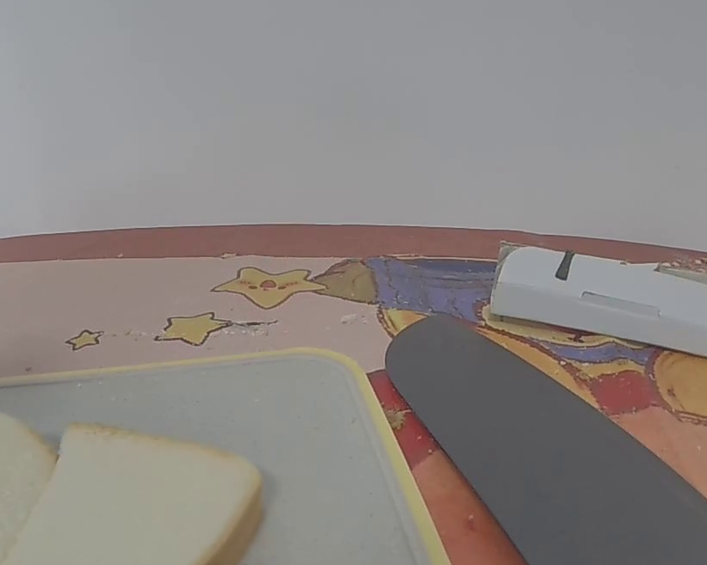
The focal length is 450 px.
Input: How far back from the lens is pixel <158, 402> in m? Roughly is fine.
Output: about 0.15 m
Input: How much extra distance from the camera does pixel <160, 39> have compared with pixel <375, 553> in m? Roughly is fine.
Output: about 0.30 m
Input: what is distance between pixel <158, 402> and pixel <121, 20>
(Unit: m) Roughly is fine.
Output: about 0.42 m
Input: Which is farther from the spot the photo was taken from, pixel <121, 20> or pixel <437, 255>?
Output: pixel <121, 20>
Input: Now find how far pixel <437, 255> is from pixel <160, 39>. (Unit: m) Roughly is fine.
Output: about 0.33 m
